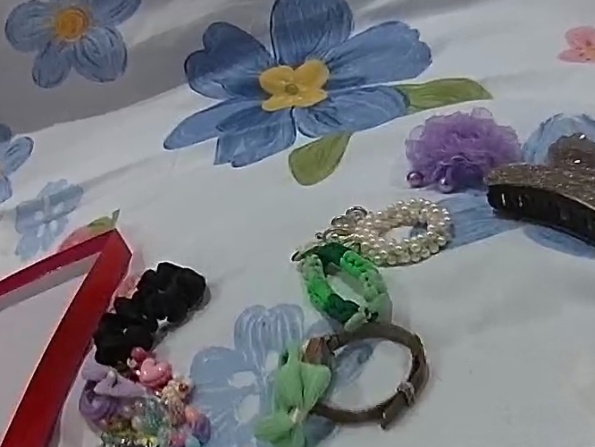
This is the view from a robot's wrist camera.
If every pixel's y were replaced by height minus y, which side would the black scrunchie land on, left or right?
left
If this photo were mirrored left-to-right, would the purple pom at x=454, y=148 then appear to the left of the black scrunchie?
yes
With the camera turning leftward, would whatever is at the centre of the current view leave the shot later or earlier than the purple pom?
later
